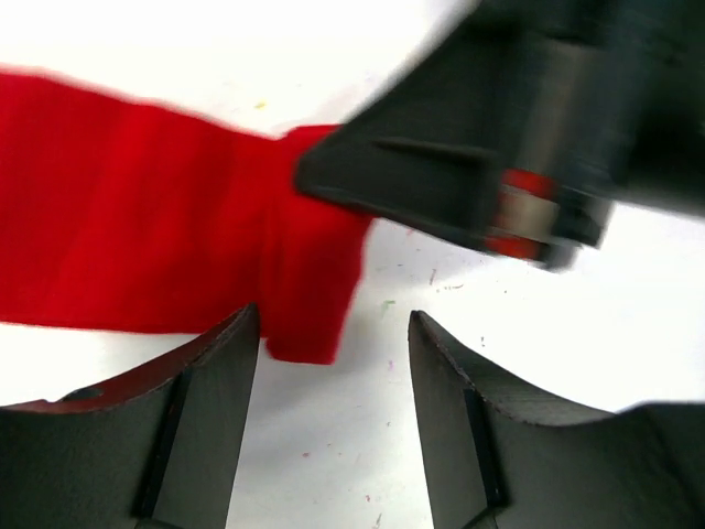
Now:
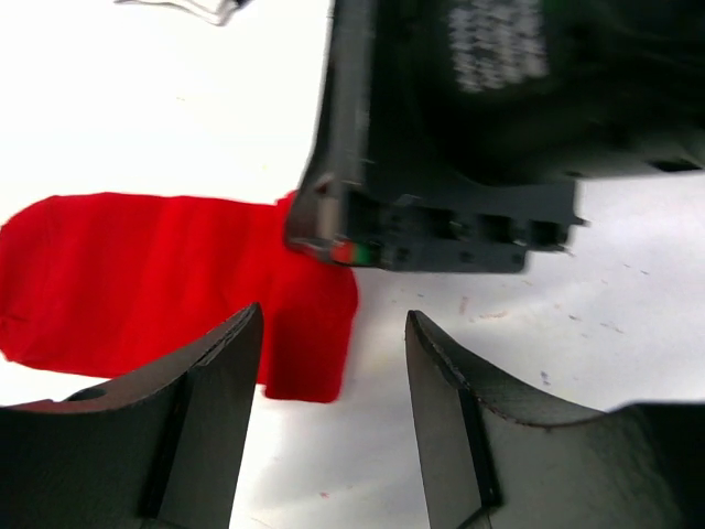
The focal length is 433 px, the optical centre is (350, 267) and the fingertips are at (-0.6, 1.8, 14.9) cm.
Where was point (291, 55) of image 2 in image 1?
out of view
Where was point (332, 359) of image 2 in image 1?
[332, 322]
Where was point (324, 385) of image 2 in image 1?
[323, 347]
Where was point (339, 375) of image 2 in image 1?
[337, 337]
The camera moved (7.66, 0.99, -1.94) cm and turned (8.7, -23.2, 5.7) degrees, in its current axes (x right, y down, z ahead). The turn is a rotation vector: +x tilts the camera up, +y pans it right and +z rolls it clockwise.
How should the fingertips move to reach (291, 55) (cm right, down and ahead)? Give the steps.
In image 1: out of view, so can't triangulate
Depth ≈ 22.5 cm
Right of the camera = (x − centre x) × depth / focal length = (291 − 350) × 22.5 / 433 = -3.1 cm
Down from the camera = (y − centre y) × depth / focal length = (55 − 267) × 22.5 / 433 = -11.0 cm
Offset = (right, down, depth) − fingertips = (-3.1, -11.0, 22.5) − (-0.6, 1.8, 14.9) = (-2.5, -12.8, 7.6) cm
Between the fingers? no
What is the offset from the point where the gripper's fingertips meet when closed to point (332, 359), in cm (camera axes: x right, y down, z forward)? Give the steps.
In image 1: (332, 322)
Lens distortion: small
With the camera's turn undone = (332, 322) rotated by (-8.7, 23.2, -5.7) degrees = (527, 390)
Parallax in x = 527 − 332 = 195 px
Pixels from centre = 527 − 350 = 177 px
Depth = (focal length × move right − pixels from centre × move ahead) / parallax = (433 × 7.66 − 177 × (-1.94)) / 195 = (3316.78 − (-343.38)) / 195 = 3660.16 / 195 = 18.8 cm
Right of the camera = (x − centre x) × depth / focal length = (332 − 350) × 18.8 / 433 = -0.8 cm
Down from the camera = (y − centre y) × depth / focal length = (359 − 267) × 18.8 / 433 = 4.0 cm
Offset = (right, down, depth) − fingertips = (-0.8, 4.0, 18.8) − (-0.6, 1.8, 14.9) = (-0.2, 2.2, 3.9) cm
Between the fingers? no
